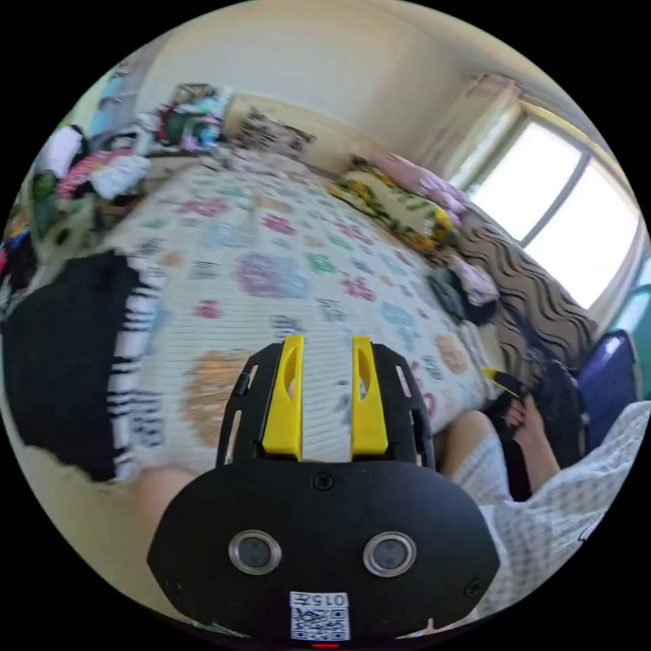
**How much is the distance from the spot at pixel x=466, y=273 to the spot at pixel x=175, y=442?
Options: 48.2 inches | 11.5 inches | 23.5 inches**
48.2 inches

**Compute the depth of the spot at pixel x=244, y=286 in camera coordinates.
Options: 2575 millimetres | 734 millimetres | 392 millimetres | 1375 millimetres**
392 millimetres

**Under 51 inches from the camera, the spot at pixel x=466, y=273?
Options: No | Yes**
Yes

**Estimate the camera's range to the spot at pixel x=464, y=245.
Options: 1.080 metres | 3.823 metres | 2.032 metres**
1.080 metres

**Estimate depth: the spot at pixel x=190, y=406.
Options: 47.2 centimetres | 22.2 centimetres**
22.2 centimetres

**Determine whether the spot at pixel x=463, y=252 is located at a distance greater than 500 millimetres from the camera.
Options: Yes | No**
Yes

